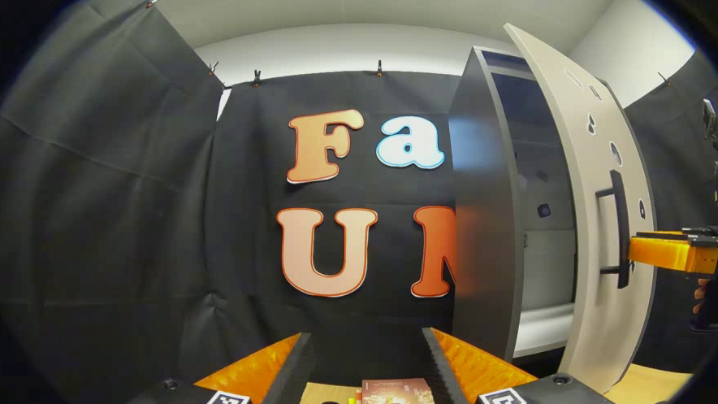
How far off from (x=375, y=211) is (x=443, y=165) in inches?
10.55

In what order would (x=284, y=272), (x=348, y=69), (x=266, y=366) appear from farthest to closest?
(x=348, y=69) → (x=284, y=272) → (x=266, y=366)

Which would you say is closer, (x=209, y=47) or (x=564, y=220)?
(x=564, y=220)

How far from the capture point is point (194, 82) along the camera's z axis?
0.696 meters

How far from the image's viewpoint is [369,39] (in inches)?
66.24

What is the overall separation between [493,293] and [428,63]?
1897 mm

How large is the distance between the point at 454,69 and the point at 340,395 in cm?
222.5

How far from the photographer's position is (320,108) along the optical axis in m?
0.899

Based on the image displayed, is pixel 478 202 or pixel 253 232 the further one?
pixel 253 232

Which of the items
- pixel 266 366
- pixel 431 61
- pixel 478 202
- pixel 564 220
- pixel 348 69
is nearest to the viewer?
pixel 266 366

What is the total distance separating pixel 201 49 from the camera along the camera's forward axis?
173.1 cm

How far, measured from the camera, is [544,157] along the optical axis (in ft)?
1.986

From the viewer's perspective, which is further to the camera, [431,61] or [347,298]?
[431,61]

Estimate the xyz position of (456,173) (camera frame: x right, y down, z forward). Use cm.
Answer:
(25.1, -8.5, 63.1)

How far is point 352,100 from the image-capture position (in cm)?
90.3

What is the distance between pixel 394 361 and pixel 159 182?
0.908 meters

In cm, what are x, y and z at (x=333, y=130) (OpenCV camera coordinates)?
(-8.9, -28.1, 86.5)

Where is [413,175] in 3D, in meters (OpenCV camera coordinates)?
(0.165, -0.093, 0.768)

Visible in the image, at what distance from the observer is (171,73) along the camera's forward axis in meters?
0.558

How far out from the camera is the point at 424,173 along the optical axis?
2.512 feet

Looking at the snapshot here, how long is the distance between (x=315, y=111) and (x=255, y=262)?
25.01 inches

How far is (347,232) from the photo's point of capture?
0.738 meters

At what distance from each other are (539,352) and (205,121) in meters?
1.156
